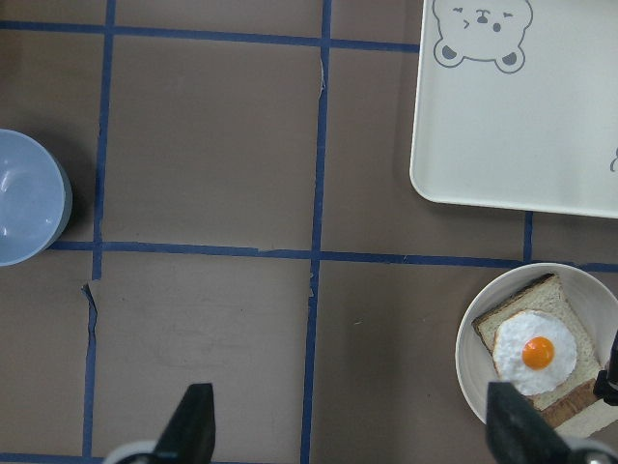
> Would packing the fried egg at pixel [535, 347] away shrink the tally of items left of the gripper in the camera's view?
No.
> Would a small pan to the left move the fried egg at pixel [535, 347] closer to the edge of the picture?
Yes.
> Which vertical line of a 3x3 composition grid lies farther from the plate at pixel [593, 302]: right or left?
Left.
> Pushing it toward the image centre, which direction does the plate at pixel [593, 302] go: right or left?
Left.
